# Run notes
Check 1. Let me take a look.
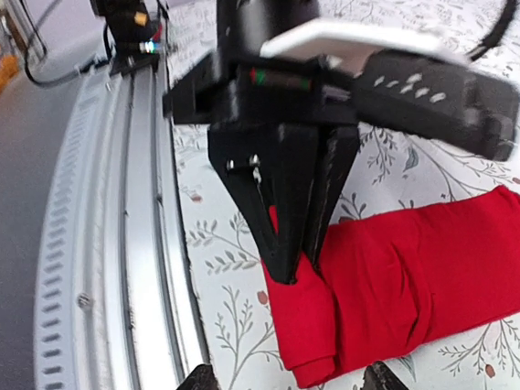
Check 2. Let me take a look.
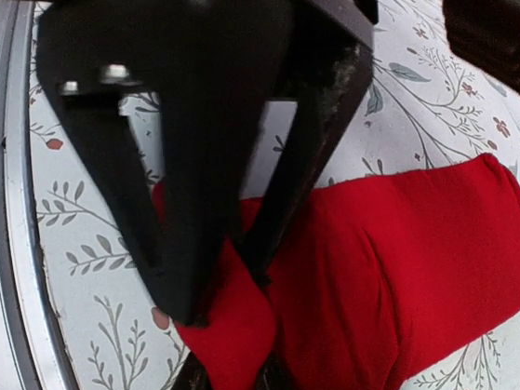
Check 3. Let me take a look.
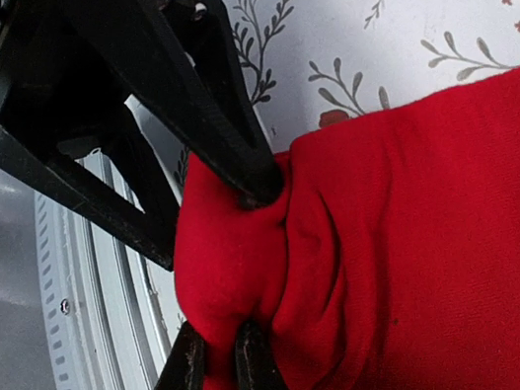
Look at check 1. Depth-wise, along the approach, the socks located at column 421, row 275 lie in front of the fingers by 66 mm.
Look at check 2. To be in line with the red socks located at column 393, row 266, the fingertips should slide 60 mm to the right.
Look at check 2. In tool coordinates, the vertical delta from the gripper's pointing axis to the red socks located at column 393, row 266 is 20 mm up.
